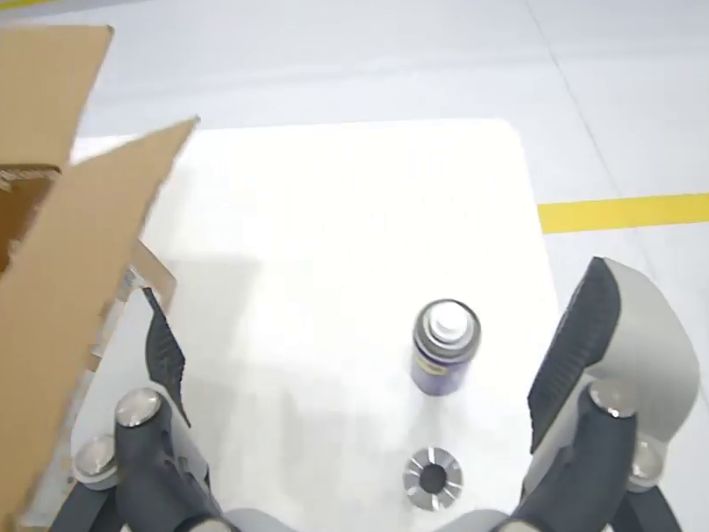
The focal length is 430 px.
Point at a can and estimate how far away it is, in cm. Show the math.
Position in the image: (446, 331)
Endpoints: (413, 345), (476, 349)
Size in pixels = sqrt((476 - 413)^2 + (349 - 345)^2) = 63 px
True size ≈ 4.0 cm
Depth = focal length * true size / size in pixels = 430 * 4.0 / 63 = 27.3 cm
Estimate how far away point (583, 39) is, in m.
1.485
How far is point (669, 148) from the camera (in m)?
1.199
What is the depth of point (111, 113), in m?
1.361
